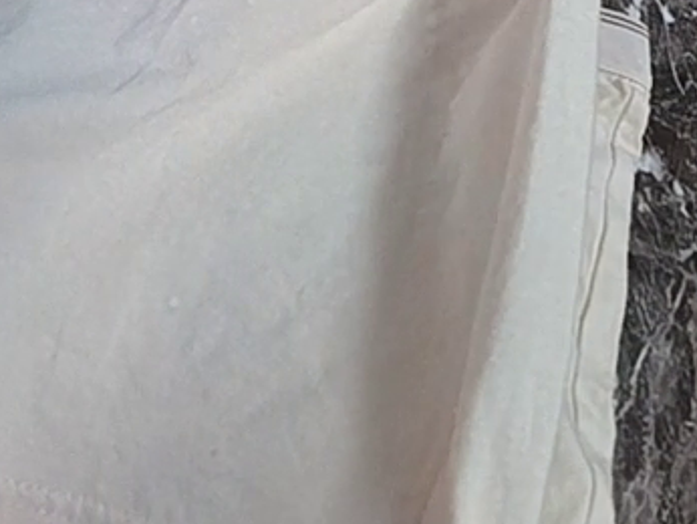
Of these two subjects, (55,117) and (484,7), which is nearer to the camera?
(55,117)

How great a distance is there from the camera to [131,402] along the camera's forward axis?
12.9 cm

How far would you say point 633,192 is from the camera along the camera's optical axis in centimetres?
19.9

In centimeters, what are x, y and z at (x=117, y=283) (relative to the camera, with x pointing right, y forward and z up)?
(-4.7, 13.7, -0.4)

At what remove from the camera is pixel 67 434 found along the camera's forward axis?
0.124 m

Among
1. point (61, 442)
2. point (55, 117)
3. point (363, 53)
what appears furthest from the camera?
point (363, 53)

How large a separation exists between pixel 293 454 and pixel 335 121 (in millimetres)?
80

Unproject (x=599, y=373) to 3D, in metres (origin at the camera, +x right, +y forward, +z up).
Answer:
(0.067, 0.175, -0.029)

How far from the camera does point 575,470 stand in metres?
0.156

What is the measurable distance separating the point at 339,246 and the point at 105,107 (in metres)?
0.062

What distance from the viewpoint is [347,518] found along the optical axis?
0.408 ft

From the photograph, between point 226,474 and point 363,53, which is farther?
point 363,53

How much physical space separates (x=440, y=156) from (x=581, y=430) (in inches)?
3.02

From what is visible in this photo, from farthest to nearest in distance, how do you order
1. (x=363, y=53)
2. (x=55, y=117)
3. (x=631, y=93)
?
(x=631, y=93), (x=363, y=53), (x=55, y=117)

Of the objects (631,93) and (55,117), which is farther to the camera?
(631,93)

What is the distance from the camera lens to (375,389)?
5.42 inches

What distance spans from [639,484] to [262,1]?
0.163 metres

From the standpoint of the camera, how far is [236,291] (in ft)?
0.471

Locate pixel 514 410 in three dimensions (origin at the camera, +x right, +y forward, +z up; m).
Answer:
(0.026, 0.105, -0.023)

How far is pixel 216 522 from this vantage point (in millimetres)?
123

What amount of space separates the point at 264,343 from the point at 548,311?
0.058 metres

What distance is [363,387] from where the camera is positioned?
0.138 m

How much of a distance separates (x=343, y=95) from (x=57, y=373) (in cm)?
9.3
